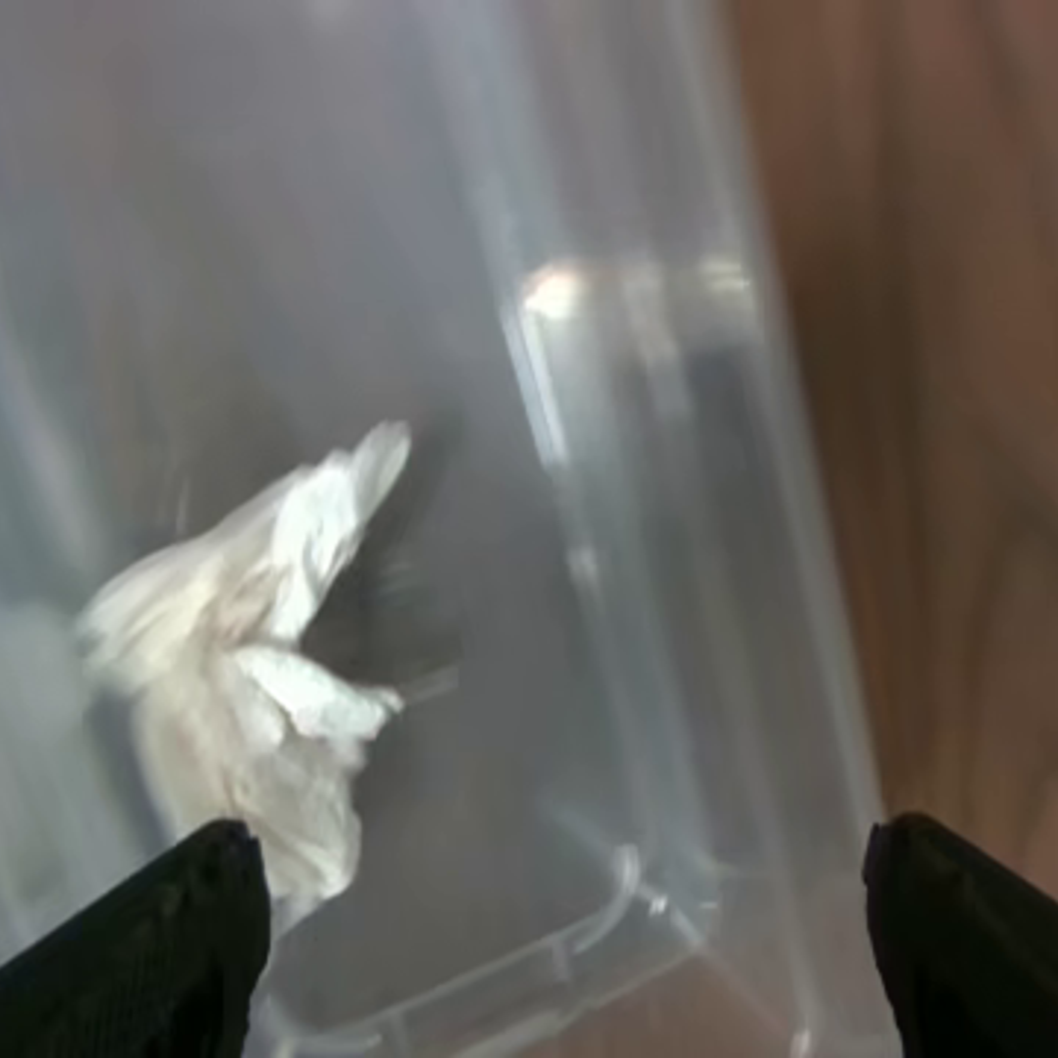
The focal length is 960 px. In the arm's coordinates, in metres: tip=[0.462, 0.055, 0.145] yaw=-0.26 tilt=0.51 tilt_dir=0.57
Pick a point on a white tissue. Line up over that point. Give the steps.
White tissue: pixel (254, 730)
Where the gripper would land: (338, 618)
Gap right in the image ≈ -0.022 m
Gap up in the image ≈ -0.018 m
Image right, in the arm's axes = (cos(yaw), sin(yaw)) = (cos(-0.26), sin(-0.26)) = (0.966, -0.257)
Image up, in the arm's axes = (-sin(yaw), cos(yaw)) = (0.257, 0.966)
Move = gap right × image right + gap up × image up = -0.022 × (0.966, -0.257) + (-0.018) × (0.257, 0.966) = (-0.026, -0.012) m
Target = tip + move = (0.462, 0.055) + (-0.026, -0.012) = (0.436, 0.043) m
Distance to move = √((-0.026)² + (-0.012)²) = 0.029 m
Lined up before the move (within 0.02 m)? 0.029 ≥ 0.02, so no
